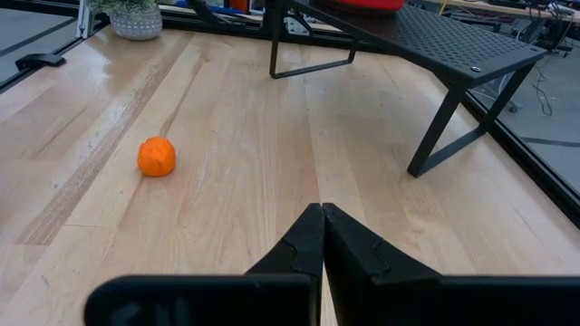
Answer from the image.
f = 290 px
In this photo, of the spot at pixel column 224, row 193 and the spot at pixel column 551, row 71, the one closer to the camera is the spot at pixel column 224, row 193.
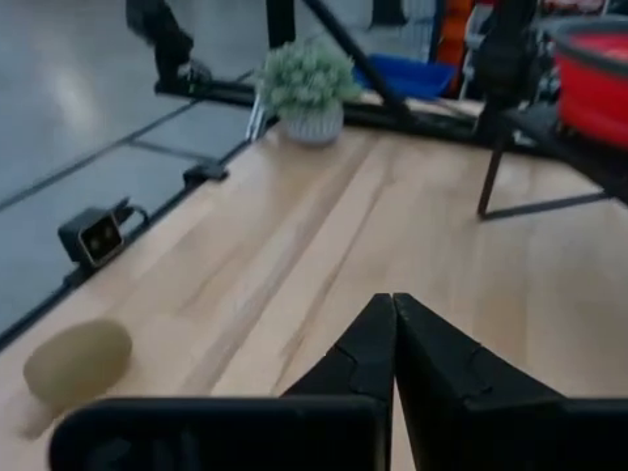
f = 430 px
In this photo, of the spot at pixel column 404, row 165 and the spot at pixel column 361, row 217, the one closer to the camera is the spot at pixel column 361, row 217.
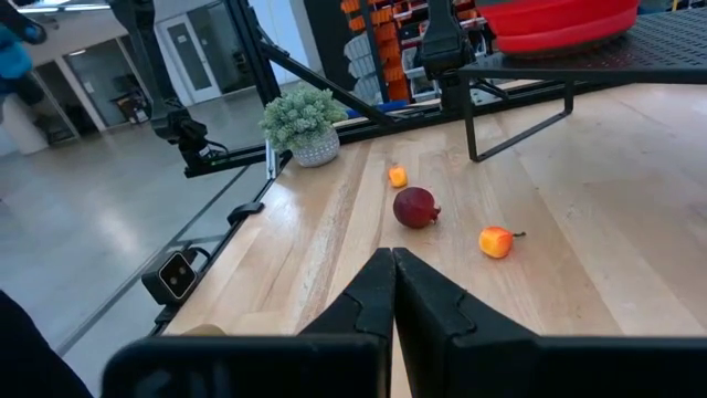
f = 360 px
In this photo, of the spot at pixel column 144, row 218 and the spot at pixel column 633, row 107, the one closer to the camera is the spot at pixel column 633, row 107.
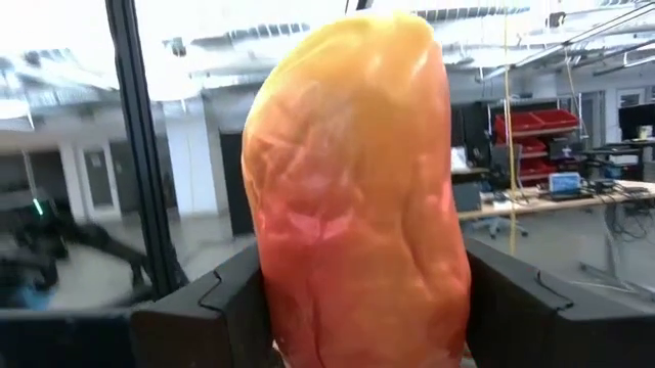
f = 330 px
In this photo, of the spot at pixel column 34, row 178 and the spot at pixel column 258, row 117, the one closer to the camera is the spot at pixel column 258, row 117.
